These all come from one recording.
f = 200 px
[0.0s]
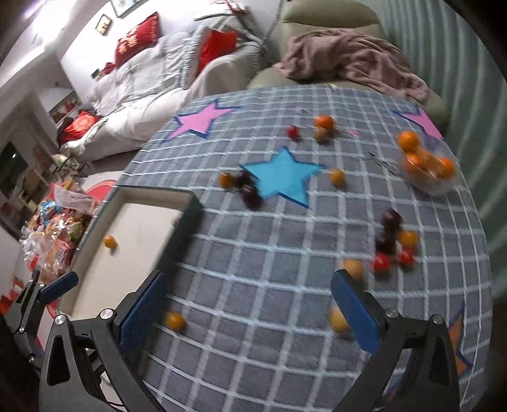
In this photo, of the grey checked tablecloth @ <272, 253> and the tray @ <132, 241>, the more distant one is the tray.
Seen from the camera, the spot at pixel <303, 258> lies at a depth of 20.6 cm.
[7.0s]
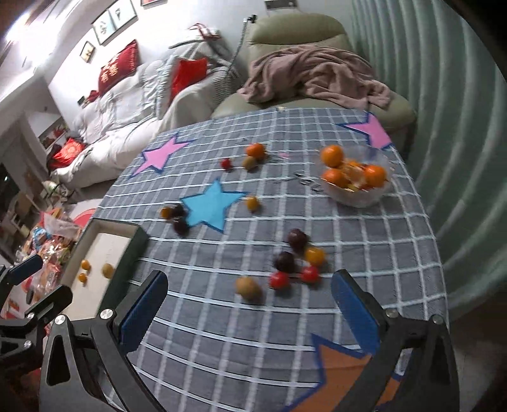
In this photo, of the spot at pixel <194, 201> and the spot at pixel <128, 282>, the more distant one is the spot at pixel <194, 201>.
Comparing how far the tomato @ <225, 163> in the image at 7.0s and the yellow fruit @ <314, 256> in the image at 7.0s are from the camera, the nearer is the yellow fruit.
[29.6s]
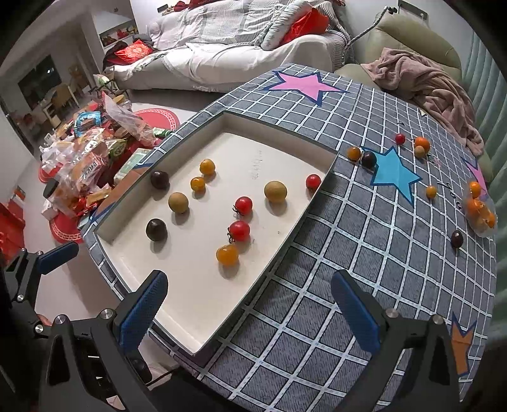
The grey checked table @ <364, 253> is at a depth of 20.1 cm.
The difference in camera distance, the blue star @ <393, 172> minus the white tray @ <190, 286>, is 5.7 cm.
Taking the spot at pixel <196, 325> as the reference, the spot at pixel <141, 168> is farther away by 11.8 cm.
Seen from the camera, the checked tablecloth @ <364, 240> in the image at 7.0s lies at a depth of 22.4 cm.
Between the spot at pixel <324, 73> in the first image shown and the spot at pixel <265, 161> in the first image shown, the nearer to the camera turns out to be the spot at pixel <265, 161> in the first image shown.
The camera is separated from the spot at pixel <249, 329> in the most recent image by 17.5 cm.
